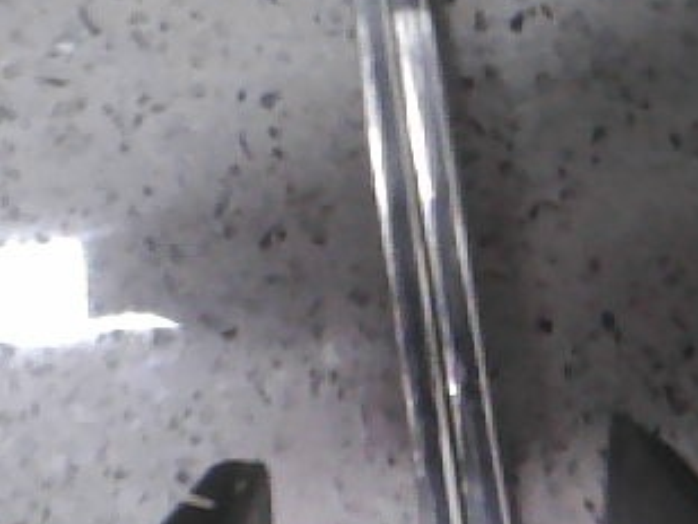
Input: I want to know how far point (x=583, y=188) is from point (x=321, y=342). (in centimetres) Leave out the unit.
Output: 4.2
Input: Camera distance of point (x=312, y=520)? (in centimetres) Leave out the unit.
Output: 16.1
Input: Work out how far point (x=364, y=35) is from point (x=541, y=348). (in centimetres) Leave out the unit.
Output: 4.9
